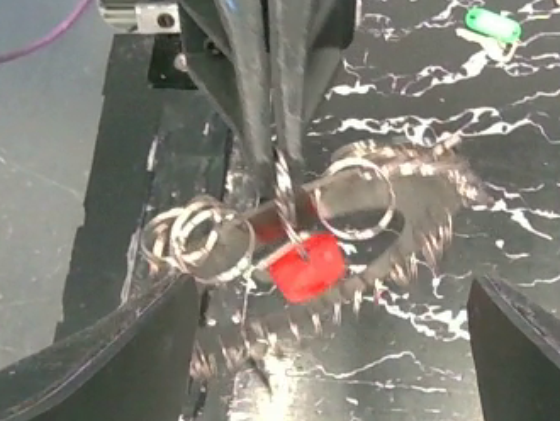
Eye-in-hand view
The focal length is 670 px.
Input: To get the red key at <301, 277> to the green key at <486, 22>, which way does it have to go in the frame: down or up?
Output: Up
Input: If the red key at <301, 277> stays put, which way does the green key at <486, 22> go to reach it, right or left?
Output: Left
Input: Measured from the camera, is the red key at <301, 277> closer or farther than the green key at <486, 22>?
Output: Closer
